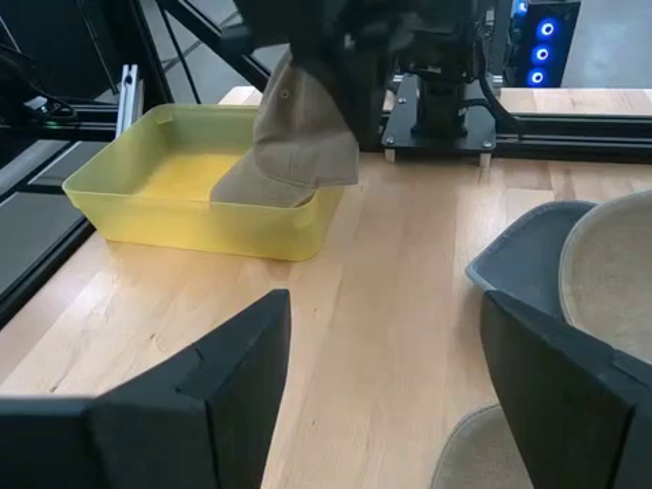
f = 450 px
How far do the fingertips need to slide left or right to match up with the tan hat @ (302,158)?
a. left by 4.2cm
b. right by 4.2cm
Answer: a
would 50cm of forward travel leave the gripper short of the tan hat @ (302,158)
a. No
b. Yes
Answer: a
